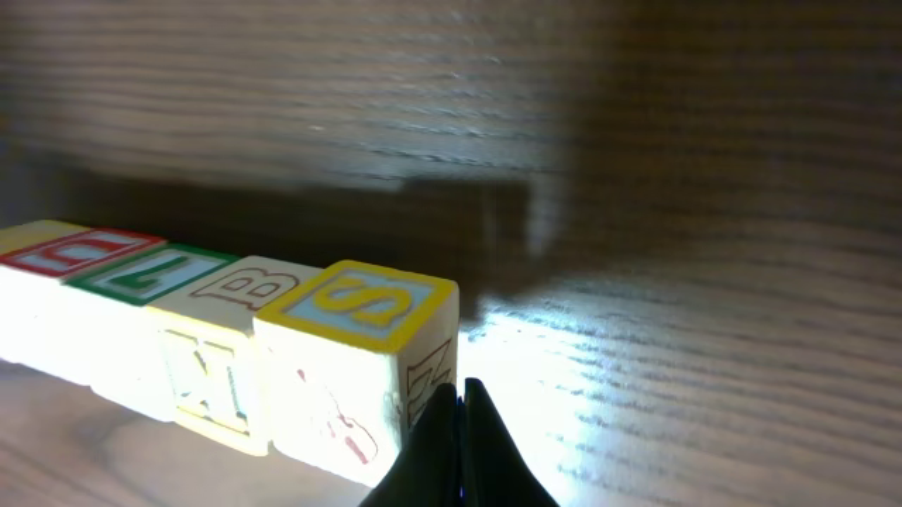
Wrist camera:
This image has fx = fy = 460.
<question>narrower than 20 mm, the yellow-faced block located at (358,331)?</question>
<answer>no</answer>
